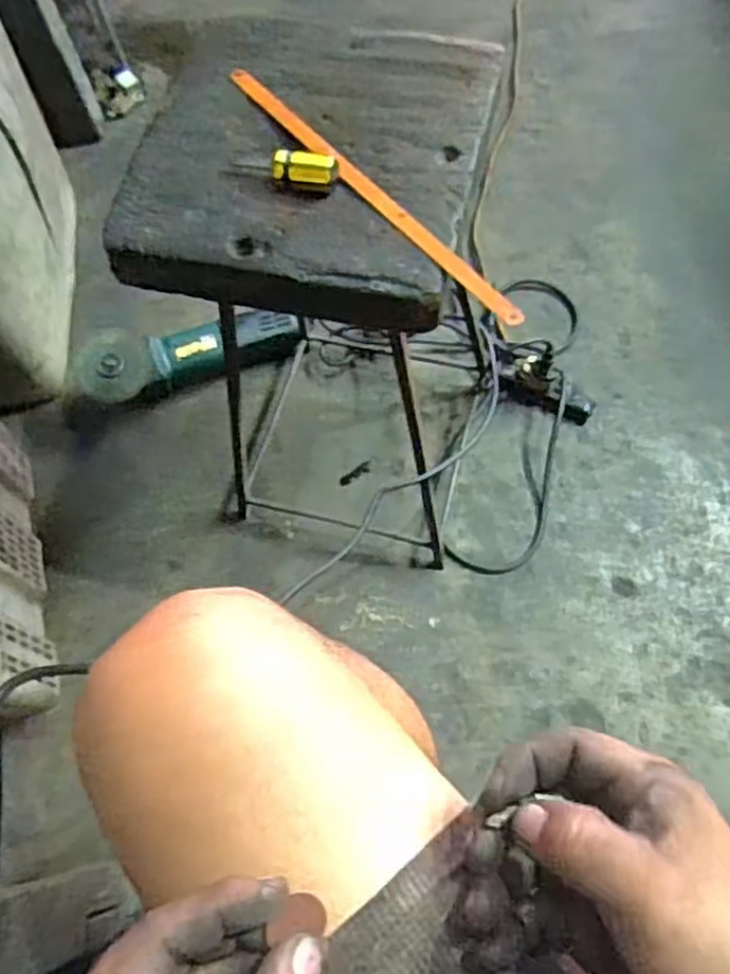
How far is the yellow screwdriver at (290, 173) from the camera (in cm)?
53.8
